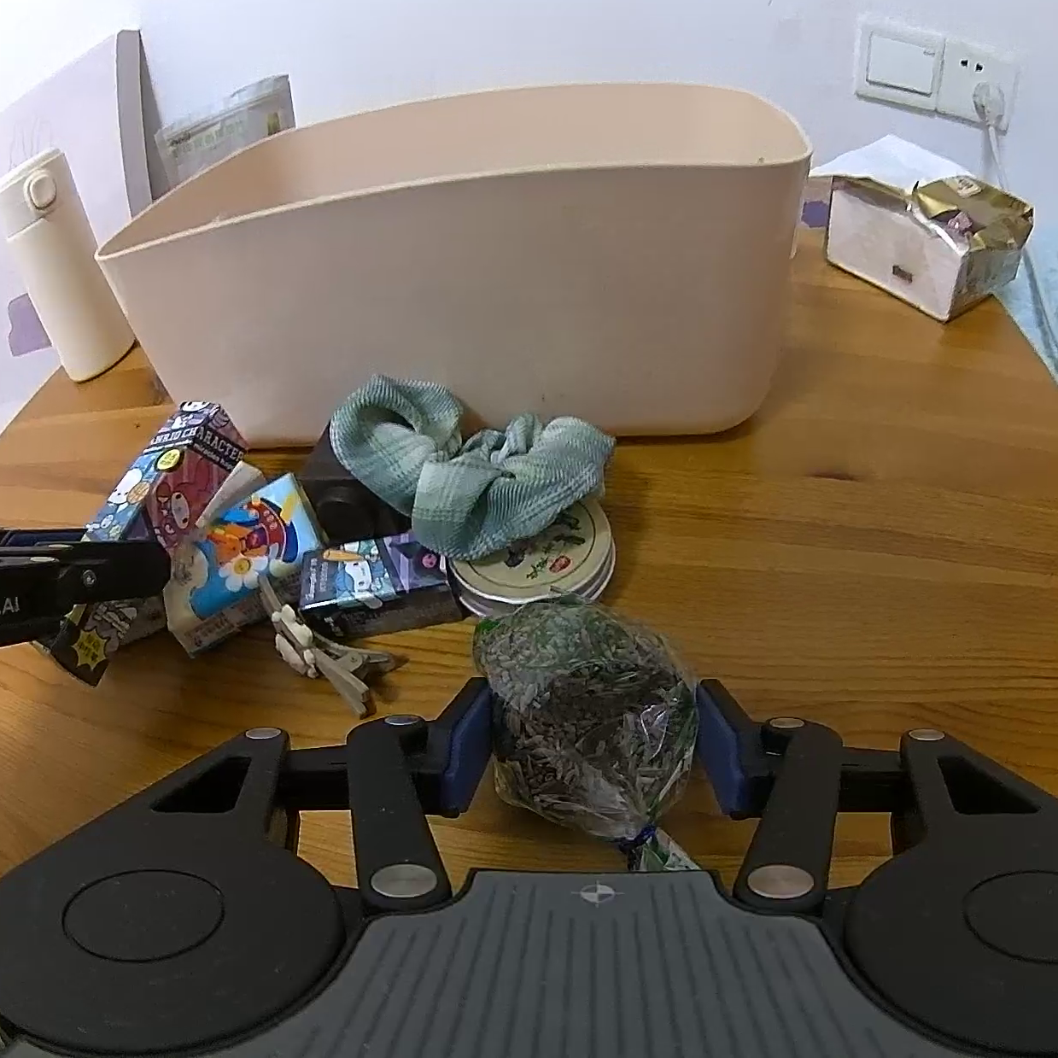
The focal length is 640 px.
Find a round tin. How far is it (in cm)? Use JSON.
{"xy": [537, 559], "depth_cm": 19.3}
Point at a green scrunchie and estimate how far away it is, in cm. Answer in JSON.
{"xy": [473, 470], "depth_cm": 18.2}
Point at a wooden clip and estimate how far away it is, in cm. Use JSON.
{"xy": [319, 649], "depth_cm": 18.4}
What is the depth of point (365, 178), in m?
0.330
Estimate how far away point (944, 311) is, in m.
0.319
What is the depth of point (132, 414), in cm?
31.2
